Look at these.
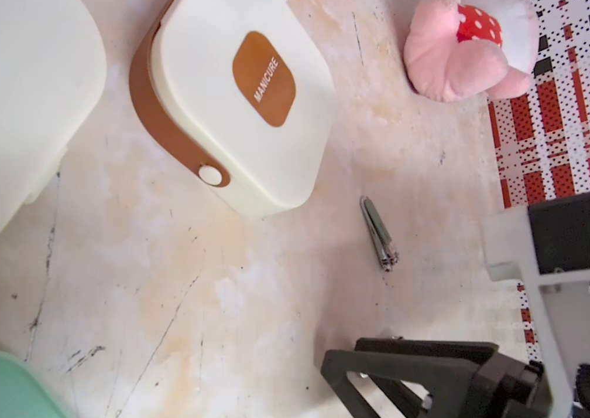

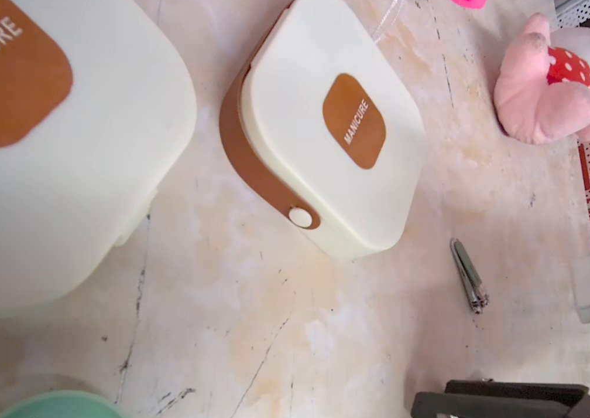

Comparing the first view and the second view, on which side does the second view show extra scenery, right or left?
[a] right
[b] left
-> [b]
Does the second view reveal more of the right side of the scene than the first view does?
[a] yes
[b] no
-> [b]
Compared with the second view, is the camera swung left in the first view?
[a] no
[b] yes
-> [a]
